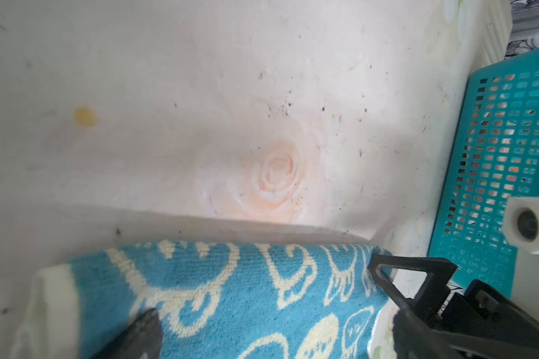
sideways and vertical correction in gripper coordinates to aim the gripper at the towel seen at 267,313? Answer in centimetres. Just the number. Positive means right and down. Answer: -1, 3
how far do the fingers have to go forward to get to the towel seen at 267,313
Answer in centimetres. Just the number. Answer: 3
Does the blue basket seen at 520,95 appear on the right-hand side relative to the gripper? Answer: Yes
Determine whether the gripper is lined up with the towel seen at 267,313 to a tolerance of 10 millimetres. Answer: No
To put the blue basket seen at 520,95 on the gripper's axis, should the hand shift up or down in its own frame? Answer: up
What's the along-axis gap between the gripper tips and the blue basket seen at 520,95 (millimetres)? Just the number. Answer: 242
